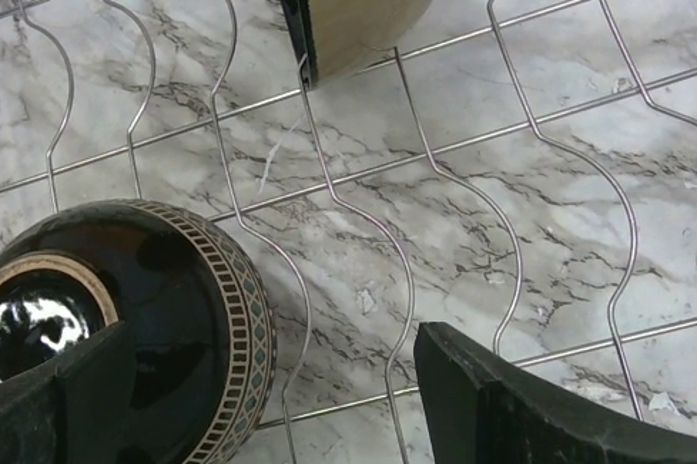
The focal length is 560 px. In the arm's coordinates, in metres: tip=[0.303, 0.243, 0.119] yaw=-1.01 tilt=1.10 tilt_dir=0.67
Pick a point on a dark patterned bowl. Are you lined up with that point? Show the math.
Dark patterned bowl: pixel (147, 265)
Where the gripper would land if lowered vertically: (331, 349)
Gap right in the image: about -0.044 m
Gap up in the image: about 0.022 m
Image right, in the arm's axes = (cos(yaw), sin(yaw)) = (cos(-1.01), sin(-1.01)) = (0.532, -0.847)
Image up, in the arm's axes = (-sin(yaw), cos(yaw)) = (0.847, 0.532)
Move = gap right * image right + gap up * image up = -0.044 * (0.532, -0.847) + 0.022 * (0.847, 0.532) = (-0.005, 0.049) m
Target = tip + move = (0.303, 0.243) + (-0.005, 0.049) = (0.298, 0.292) m
Length of the move = sqrt((-0.005)^2 + 0.049^2) = 0.049 m
Lined up (within 0.02 m)? 0.049 >= 0.02, so no
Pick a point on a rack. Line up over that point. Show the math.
Rack: pixel (128, 94)
Where the gripper would land if lowered vertically: (331, 349)
Gap right in the image: about -0.103 m
Gap up in the image: about 0.132 m
Image right, in the arm's axes = (cos(yaw), sin(yaw)) = (cos(-1.01), sin(-1.01)) = (0.532, -0.847)
Image up, in the arm's axes = (-sin(yaw), cos(yaw)) = (0.847, 0.532)
Move = gap right * image right + gap up * image up = -0.103 * (0.532, -0.847) + 0.132 * (0.847, 0.532) = (0.057, 0.157) m
Target = tip + move = (0.303, 0.243) + (0.057, 0.157) = (0.360, 0.400) m
Length of the move = sqrt(0.057^2 + 0.157^2) = 0.167 m
Lined up before the move (within 0.02 m)? 0.167 >= 0.02, so no
